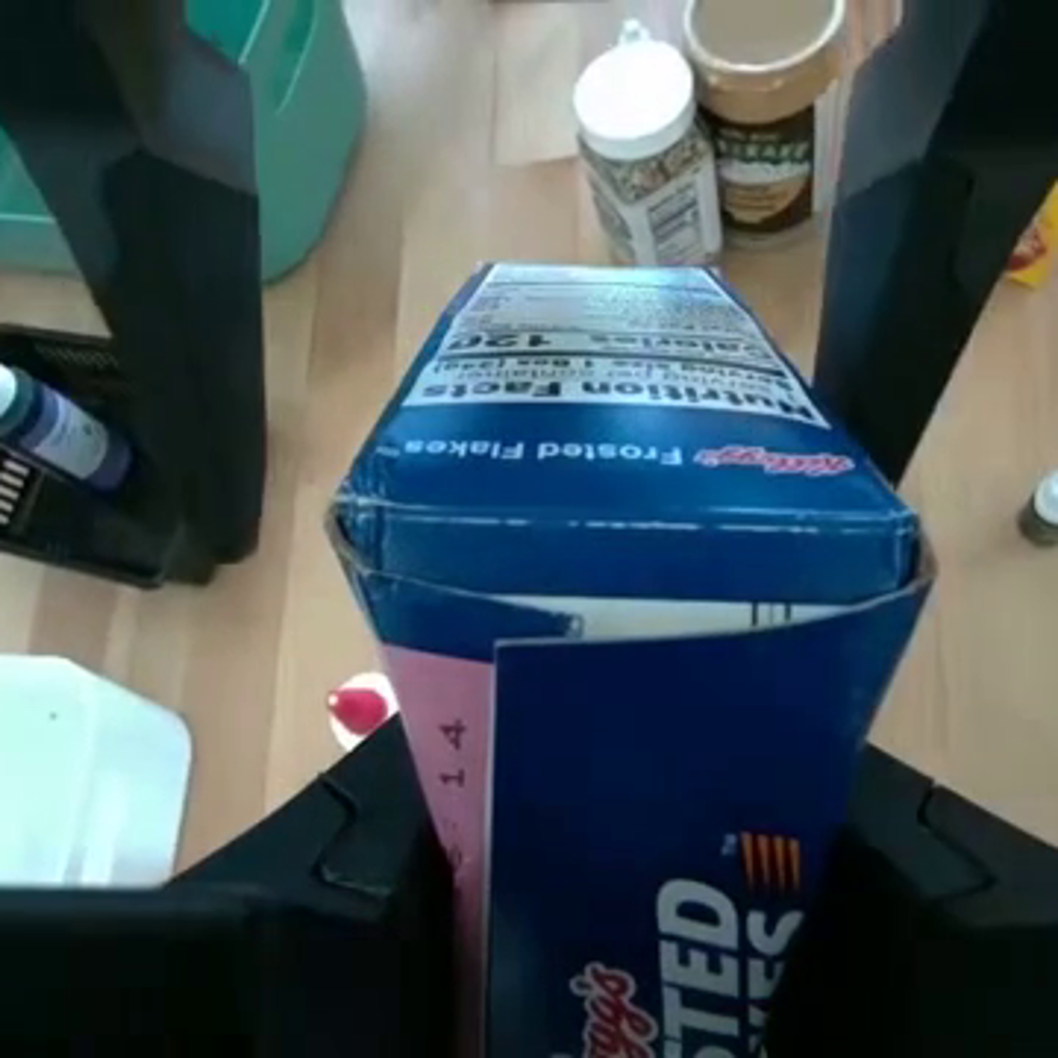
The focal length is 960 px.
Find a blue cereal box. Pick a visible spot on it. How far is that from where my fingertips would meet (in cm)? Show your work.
Where the fingertips would meet: pixel (590, 705), depth: about 11.0 cm
Blue cereal box: pixel (627, 539), depth: about 6.3 cm
Forward = object depth - fingertip depth = 6.3 - 11.0 = -4.7 cm
Right of the fingertips: about -0.2 cm
Down from the fingertips: about -1.9 cm
Straight-line distance = sqrt(forward^2 + right^2 + down^2) = sqrt((-4.7)^2 + (-0.2)^2 + (-1.9)^2) = 5.1 cm
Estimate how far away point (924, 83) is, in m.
0.104
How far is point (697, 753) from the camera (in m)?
0.064
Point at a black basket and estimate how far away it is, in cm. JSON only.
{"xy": [1, 501], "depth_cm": 49.2}
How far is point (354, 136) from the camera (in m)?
0.517
